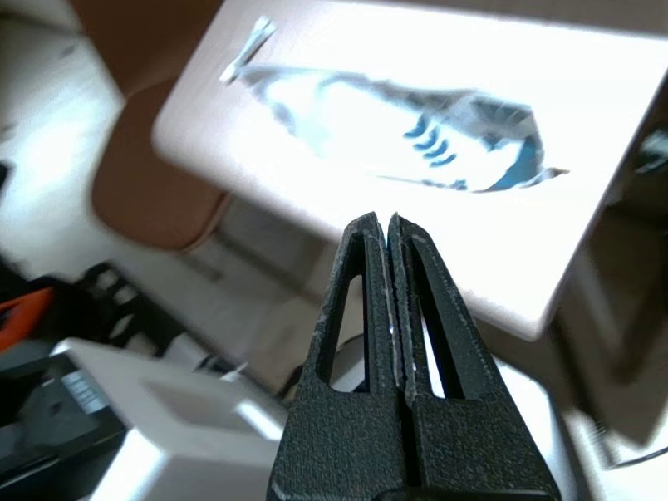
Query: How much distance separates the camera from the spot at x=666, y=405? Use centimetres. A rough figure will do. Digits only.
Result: 90
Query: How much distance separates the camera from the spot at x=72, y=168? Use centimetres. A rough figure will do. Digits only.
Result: 218
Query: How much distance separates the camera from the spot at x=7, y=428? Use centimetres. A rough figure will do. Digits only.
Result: 35
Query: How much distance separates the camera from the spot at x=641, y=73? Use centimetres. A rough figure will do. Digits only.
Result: 36
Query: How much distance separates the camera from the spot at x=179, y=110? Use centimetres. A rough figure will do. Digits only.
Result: 60
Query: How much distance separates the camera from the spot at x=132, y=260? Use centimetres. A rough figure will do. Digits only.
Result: 185
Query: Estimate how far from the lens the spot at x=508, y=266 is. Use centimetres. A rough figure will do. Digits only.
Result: 37
